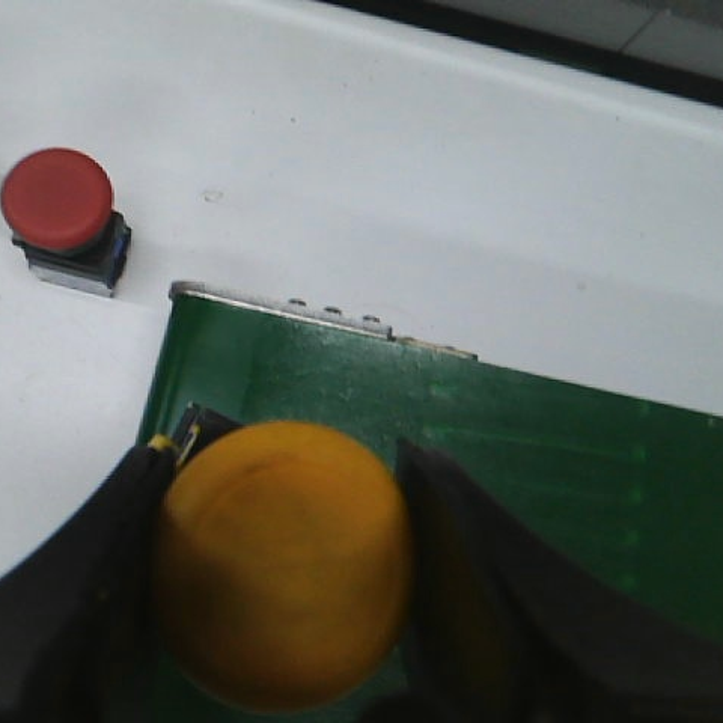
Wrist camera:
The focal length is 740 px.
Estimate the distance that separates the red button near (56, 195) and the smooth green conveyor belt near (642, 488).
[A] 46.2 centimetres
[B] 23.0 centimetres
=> B
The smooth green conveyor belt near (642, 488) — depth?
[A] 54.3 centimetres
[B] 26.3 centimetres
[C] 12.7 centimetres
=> B
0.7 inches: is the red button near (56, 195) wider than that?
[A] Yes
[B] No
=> A
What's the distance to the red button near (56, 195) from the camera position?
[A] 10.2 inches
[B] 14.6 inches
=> A
